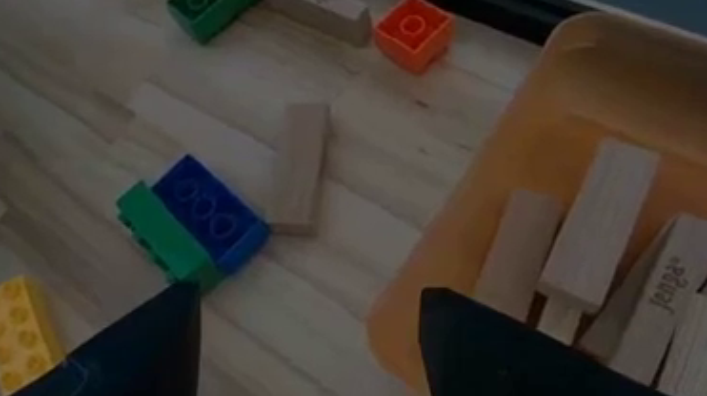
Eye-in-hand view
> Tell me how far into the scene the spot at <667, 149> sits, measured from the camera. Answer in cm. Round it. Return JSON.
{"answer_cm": 33}
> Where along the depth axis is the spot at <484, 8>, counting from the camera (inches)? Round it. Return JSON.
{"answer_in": 15}
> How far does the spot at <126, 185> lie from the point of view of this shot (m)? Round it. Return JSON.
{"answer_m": 0.37}
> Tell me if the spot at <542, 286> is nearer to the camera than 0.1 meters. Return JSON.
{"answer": false}
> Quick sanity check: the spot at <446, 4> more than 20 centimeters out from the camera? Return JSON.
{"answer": true}
